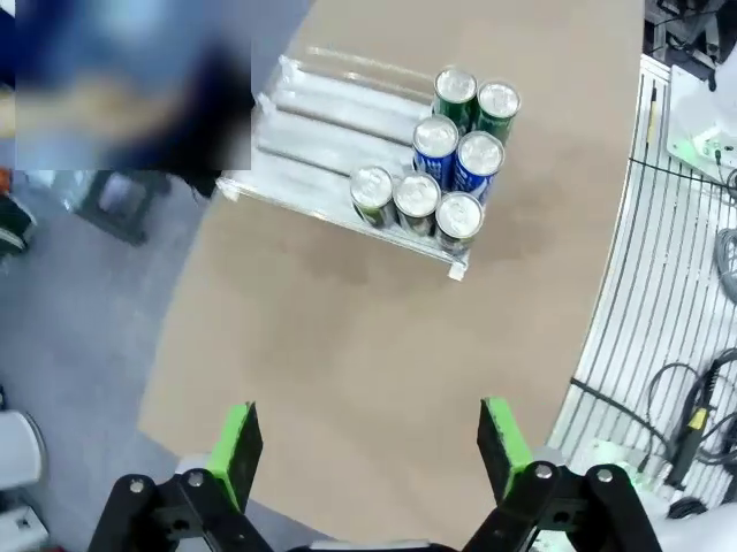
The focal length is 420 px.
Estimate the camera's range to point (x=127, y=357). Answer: Approximately 1.546 meters.
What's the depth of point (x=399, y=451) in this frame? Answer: Its depth is about 0.538 meters.
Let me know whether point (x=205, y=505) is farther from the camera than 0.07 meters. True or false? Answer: true
